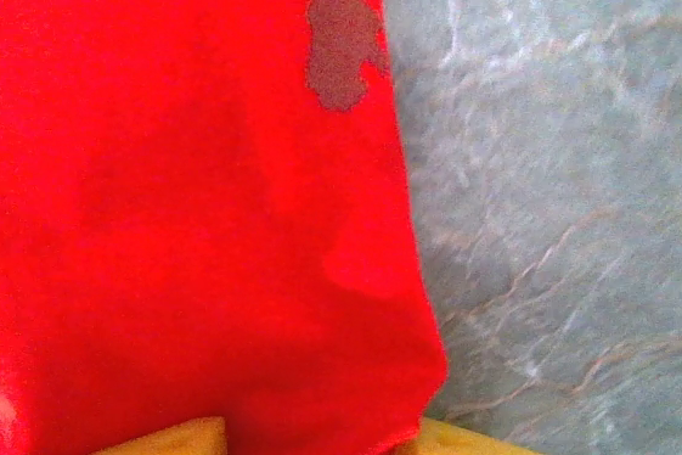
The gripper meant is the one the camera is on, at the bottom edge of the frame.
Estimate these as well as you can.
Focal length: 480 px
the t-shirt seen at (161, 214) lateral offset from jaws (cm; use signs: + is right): -2.4
